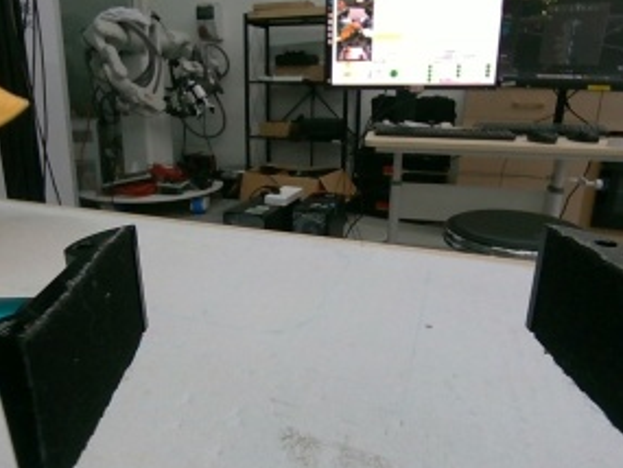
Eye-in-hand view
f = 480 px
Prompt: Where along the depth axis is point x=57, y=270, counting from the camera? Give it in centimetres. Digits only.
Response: 41.0

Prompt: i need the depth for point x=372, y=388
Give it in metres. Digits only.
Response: 0.263

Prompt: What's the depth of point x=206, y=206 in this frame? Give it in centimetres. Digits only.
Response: 312.7

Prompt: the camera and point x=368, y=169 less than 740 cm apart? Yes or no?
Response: yes

